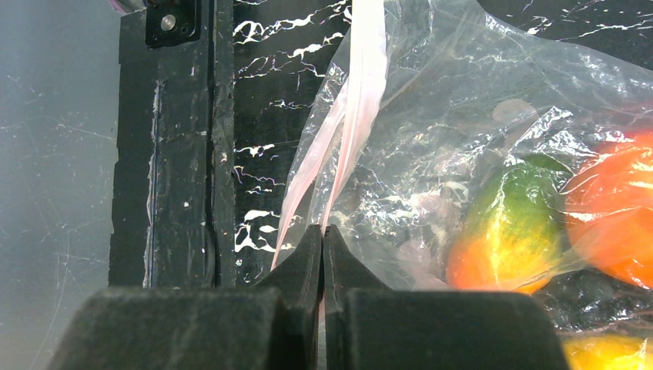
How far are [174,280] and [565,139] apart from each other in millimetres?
371

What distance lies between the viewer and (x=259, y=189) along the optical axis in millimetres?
324

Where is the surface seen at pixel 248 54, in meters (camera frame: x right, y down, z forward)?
(-0.083, -0.142, 0.352)

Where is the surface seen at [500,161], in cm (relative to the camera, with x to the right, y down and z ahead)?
(13.5, -2.1, 25.9)

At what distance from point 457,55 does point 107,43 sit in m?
0.413

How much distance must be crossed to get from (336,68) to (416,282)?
20.8 cm

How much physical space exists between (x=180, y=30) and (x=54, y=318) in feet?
1.163

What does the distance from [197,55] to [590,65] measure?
374 mm

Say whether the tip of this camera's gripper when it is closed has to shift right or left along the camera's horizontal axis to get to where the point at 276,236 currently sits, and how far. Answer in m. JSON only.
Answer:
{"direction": "left", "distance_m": 0.045}

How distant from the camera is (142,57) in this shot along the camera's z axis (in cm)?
39.2

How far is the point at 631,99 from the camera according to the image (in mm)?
245

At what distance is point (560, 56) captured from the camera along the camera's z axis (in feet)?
0.871

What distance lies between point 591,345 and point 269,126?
0.994 ft

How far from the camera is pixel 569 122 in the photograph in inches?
10.02

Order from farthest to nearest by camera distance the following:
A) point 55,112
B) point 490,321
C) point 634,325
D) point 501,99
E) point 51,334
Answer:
1. point 55,112
2. point 51,334
3. point 501,99
4. point 634,325
5. point 490,321

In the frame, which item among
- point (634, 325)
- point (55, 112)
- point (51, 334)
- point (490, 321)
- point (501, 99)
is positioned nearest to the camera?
point (490, 321)

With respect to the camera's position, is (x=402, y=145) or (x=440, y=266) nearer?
(x=440, y=266)

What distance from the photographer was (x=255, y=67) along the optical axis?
13.66 inches

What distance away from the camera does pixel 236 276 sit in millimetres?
317

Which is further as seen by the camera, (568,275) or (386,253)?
(386,253)

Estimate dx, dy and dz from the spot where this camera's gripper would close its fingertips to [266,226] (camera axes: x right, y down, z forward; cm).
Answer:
(-5.6, 1.7, 16.7)

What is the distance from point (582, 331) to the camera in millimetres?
217

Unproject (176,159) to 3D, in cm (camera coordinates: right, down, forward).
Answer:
(-16.2, -3.1, 35.9)

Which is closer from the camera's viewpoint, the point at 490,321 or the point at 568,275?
the point at 490,321

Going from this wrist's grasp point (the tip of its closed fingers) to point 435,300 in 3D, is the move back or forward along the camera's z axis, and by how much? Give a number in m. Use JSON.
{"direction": "back", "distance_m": 0.116}

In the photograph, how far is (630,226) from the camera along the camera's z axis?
19.6 centimetres

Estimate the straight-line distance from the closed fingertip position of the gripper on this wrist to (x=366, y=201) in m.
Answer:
0.143
